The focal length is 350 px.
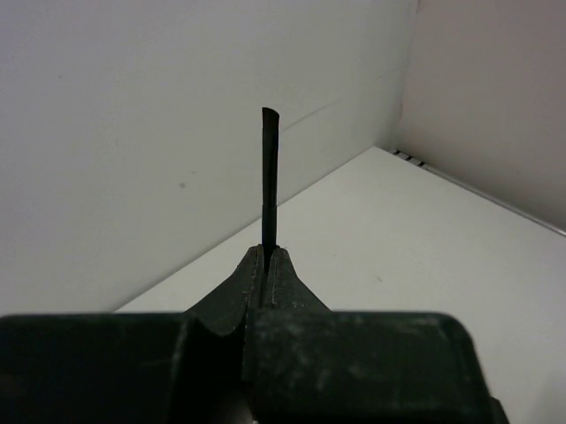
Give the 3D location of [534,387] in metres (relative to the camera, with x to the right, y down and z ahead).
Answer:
(0.275, 0.194, 0.380)

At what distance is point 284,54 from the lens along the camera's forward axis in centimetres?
45.2

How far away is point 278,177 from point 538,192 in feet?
1.502

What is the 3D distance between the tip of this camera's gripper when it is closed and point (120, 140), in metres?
0.286

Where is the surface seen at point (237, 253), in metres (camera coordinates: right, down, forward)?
(-0.075, 0.064, 0.535)

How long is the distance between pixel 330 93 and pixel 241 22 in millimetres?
206

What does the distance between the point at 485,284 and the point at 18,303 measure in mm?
580

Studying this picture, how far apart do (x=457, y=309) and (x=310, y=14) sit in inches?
17.00

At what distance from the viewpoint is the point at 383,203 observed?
1.990ft

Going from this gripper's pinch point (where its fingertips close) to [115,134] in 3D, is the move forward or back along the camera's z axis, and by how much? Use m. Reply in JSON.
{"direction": "forward", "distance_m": 0.206}

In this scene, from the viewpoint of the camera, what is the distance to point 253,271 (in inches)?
4.40

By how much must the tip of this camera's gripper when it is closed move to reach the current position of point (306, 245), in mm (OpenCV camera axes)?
(38, 33, 395)

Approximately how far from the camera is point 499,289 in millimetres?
472

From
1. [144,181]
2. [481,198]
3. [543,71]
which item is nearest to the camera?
[144,181]

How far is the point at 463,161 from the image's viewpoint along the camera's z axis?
677mm

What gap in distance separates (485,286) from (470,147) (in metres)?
0.297

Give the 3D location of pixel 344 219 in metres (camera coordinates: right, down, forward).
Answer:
(0.097, 0.012, 0.582)

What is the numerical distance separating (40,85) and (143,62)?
92 mm

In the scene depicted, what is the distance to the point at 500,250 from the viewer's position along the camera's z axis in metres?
0.522

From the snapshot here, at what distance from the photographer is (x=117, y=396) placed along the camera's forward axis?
30 mm

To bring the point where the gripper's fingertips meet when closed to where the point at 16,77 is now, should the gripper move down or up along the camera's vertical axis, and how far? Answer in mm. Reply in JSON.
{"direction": "up", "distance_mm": 128}

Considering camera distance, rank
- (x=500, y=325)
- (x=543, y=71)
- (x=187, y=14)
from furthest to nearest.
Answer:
(x=543, y=71)
(x=500, y=325)
(x=187, y=14)

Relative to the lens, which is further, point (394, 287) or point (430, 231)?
point (430, 231)

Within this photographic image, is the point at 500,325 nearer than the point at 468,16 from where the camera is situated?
Yes

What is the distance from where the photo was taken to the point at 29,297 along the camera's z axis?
0.380 meters

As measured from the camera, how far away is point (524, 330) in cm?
42.8

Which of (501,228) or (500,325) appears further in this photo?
(501,228)
